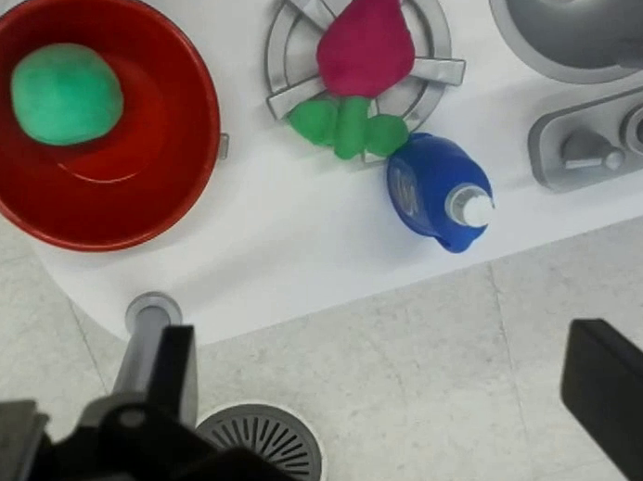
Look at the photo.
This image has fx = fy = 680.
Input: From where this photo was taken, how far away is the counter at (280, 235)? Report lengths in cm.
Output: 50.7 centimeters
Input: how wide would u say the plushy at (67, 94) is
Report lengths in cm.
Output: 6.5 centimeters
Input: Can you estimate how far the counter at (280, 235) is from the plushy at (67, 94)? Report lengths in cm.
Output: 18.3 centimeters
